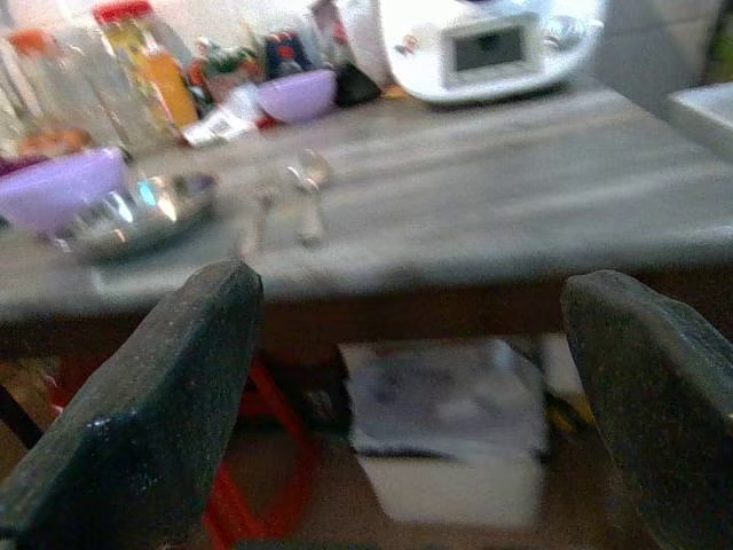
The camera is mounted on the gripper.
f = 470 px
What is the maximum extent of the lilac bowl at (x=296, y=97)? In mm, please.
132mm, roughly.
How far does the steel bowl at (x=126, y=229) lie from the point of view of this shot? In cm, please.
Looks like 44.9cm.
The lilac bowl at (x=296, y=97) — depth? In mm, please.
The lilac bowl at (x=296, y=97) sits about 782mm away.
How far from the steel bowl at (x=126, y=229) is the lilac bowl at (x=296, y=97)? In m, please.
It's about 0.430m.
